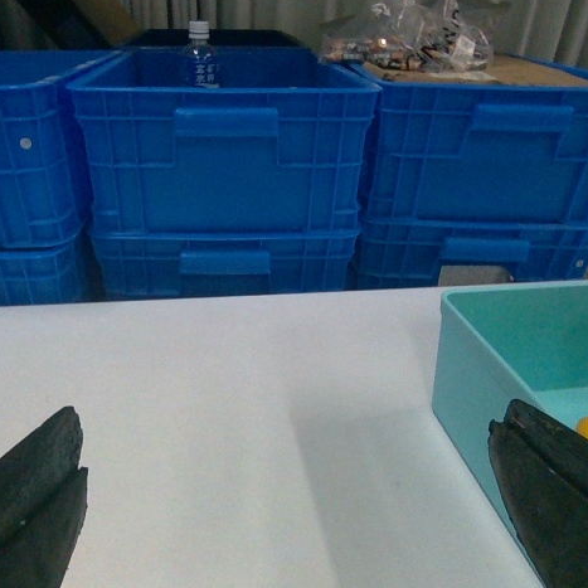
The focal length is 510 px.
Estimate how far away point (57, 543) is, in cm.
8.8
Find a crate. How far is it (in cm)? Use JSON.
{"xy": [257, 152], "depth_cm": 52.8}
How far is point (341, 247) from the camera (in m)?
0.59
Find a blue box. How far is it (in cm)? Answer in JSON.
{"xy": [458, 152], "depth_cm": 57.6}
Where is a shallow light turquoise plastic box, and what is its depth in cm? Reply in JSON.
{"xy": [552, 345], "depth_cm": 39.7}
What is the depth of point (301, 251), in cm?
59.1
